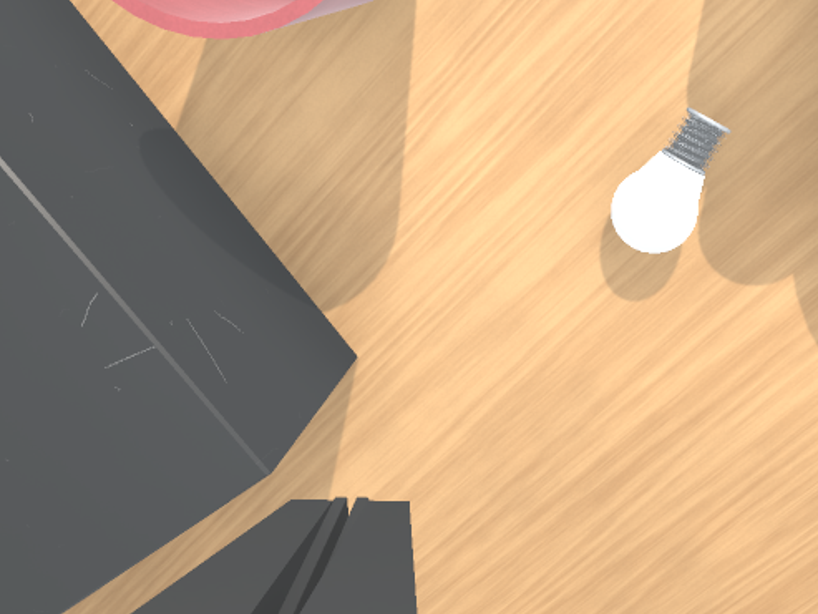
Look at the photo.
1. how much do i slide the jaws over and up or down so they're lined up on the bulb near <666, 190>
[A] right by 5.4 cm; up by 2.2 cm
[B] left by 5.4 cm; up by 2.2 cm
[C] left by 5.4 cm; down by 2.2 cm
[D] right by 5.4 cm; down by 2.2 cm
A
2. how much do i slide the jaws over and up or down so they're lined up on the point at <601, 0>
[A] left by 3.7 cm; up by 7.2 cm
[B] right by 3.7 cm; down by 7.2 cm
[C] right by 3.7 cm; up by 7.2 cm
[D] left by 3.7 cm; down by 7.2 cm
C
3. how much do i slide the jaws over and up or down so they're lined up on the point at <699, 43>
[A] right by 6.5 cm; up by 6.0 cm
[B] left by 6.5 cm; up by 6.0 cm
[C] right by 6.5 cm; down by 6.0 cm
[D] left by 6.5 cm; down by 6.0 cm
A
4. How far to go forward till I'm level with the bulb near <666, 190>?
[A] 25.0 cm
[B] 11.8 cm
B
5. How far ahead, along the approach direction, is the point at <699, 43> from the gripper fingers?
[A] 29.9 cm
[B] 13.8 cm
B
